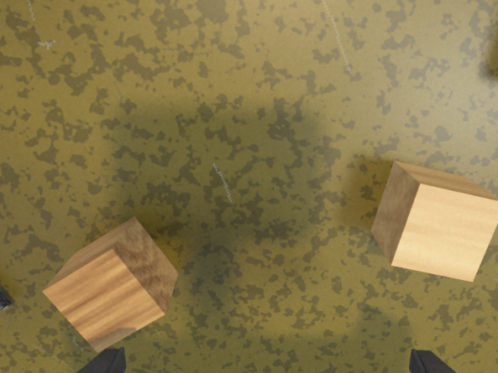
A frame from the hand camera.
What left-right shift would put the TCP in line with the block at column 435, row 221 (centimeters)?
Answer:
For the block at column 435, row 221: 5 cm right.
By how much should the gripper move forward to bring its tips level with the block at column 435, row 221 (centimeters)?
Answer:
About 2 cm, forward only.
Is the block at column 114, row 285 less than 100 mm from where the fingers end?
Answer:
yes
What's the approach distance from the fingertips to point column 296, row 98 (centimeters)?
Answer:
I'd say 4 cm.
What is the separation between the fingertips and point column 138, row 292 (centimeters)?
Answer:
The gap is 4 cm.
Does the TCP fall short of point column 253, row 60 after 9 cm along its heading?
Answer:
no
